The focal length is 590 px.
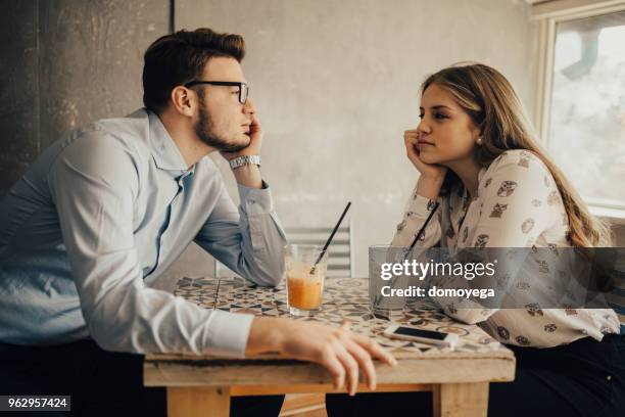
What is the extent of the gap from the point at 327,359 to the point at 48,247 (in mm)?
788

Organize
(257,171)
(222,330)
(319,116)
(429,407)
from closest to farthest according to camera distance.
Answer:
(222,330)
(429,407)
(257,171)
(319,116)

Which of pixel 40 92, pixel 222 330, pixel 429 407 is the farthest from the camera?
pixel 40 92

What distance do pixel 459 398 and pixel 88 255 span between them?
0.77 m

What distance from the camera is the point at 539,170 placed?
149cm

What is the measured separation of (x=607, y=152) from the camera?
3250 mm

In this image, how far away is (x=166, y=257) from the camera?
1719 millimetres

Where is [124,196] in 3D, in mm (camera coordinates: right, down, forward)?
(-393, -24, 1219)

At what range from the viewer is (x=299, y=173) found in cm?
320

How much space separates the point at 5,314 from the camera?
4.50 ft

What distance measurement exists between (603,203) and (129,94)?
259 cm

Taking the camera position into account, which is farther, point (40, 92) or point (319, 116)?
point (319, 116)

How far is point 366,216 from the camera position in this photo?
3375 mm

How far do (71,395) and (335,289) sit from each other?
69 cm

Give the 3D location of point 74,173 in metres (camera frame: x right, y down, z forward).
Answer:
(-0.50, -0.07, 1.22)

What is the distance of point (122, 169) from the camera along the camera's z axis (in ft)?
4.15

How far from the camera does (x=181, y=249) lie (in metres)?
1.78

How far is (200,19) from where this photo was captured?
2908 millimetres

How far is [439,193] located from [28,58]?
1939 millimetres

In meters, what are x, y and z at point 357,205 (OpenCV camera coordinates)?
(0.26, -0.01, 3.35)

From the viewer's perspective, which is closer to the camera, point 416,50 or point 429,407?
point 429,407

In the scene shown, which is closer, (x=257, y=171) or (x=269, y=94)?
(x=257, y=171)

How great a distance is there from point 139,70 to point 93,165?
5.64ft
